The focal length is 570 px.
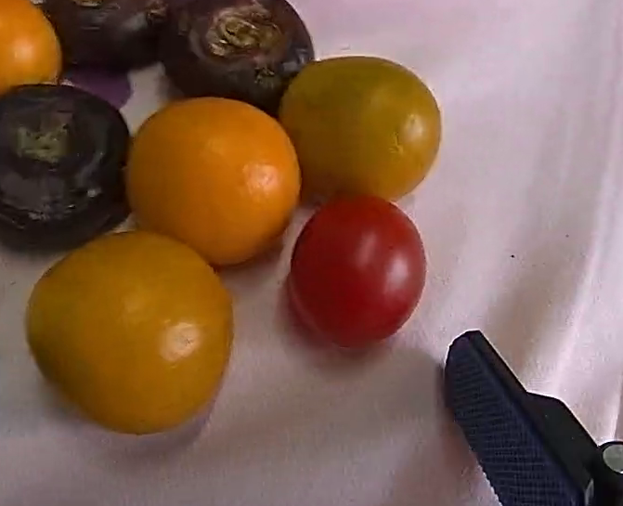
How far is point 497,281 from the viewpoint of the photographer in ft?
0.449

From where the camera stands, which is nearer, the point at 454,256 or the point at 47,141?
the point at 47,141

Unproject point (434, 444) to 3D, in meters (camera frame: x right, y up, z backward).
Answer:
(0.027, -0.040, -0.115)

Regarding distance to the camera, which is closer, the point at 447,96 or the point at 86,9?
the point at 86,9

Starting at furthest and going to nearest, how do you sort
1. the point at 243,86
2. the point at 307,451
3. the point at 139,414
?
the point at 243,86 > the point at 307,451 > the point at 139,414

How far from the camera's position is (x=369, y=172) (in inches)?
4.70

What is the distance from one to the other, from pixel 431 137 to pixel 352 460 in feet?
0.231

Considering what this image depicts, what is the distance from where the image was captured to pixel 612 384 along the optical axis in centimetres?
12.3

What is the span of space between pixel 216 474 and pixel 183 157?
6.3 cm

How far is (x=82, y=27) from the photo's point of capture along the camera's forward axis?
5.47 inches

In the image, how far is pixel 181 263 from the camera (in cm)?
9.5

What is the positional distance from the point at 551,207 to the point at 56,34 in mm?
147

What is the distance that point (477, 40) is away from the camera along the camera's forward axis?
18.0 centimetres

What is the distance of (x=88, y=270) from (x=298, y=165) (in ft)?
0.171

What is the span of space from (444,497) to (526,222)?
75mm

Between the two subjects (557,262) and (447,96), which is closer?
(557,262)

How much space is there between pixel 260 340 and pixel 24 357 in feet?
0.169

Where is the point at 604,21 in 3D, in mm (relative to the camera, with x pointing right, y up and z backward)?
(124, 88, -199)

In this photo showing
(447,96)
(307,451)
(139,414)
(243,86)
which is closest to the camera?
(139,414)

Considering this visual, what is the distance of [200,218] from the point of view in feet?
0.352

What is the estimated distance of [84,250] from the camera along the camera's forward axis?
3.76 inches

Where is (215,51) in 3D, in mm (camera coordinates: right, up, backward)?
(-23, 51, -136)

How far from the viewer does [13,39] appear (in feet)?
0.393
